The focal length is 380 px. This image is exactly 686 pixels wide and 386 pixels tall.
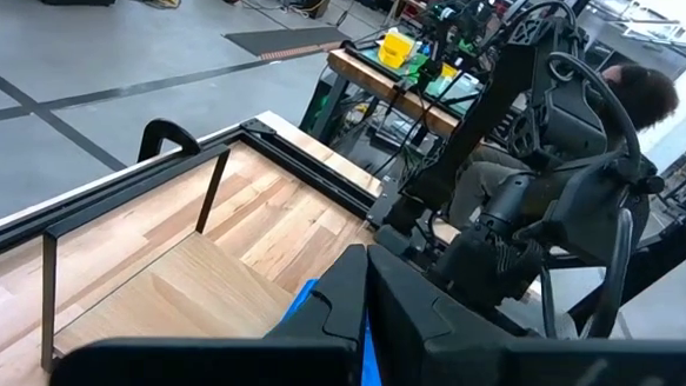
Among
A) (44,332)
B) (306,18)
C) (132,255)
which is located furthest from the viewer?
(306,18)

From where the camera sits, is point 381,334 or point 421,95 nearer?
point 381,334

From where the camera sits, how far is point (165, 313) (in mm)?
380

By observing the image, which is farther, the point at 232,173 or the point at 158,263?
the point at 232,173

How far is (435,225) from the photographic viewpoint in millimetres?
832

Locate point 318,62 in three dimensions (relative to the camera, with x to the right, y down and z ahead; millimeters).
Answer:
(-267, -1393, 4095)

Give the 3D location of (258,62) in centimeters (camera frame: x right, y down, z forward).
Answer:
(-76.0, -116.3, 340.4)

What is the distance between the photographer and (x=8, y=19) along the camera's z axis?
2278 millimetres

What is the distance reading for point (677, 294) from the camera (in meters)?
3.27

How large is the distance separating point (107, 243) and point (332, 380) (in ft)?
1.70

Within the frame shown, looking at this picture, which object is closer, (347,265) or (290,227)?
(347,265)

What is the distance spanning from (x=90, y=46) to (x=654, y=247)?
9.846 feet

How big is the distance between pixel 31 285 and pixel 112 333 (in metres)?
0.12

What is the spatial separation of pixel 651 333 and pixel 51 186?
11.873 ft

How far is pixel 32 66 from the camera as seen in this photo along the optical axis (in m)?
2.03

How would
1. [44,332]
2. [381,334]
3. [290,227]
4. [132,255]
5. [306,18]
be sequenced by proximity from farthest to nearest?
1. [306,18]
2. [290,227]
3. [132,255]
4. [44,332]
5. [381,334]

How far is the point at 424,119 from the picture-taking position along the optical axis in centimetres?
162.3

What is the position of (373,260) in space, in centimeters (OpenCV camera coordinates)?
(0.7, 1.6, 9.2)

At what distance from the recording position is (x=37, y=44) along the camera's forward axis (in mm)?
2211

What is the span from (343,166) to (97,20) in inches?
112.58

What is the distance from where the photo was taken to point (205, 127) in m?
2.31

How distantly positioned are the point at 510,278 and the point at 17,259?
1.647 ft

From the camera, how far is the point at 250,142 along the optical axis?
76.5 centimetres
